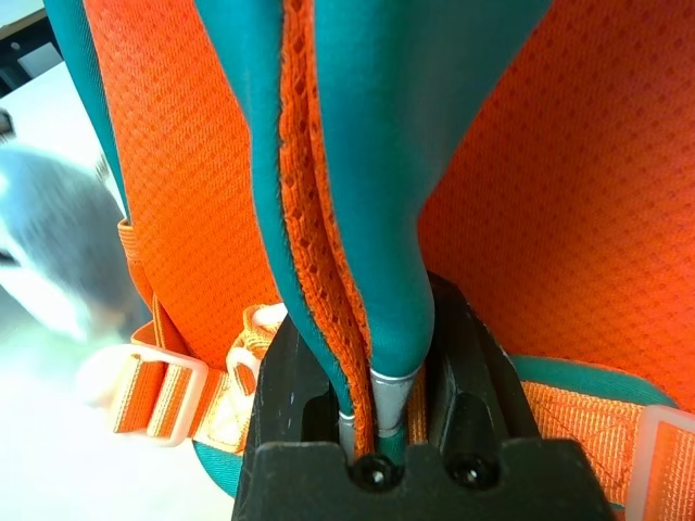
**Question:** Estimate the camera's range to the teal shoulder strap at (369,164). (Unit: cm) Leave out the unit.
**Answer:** 5.7

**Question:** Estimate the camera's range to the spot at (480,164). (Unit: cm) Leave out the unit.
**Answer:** 10.4

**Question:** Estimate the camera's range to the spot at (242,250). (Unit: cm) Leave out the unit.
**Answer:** 12.5

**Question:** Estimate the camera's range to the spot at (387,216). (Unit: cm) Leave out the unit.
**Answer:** 6.2

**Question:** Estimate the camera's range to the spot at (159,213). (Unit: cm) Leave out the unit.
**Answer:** 13.0

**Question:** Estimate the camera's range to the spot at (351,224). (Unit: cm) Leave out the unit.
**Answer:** 6.2

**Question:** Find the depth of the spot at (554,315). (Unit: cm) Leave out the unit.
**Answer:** 11.7

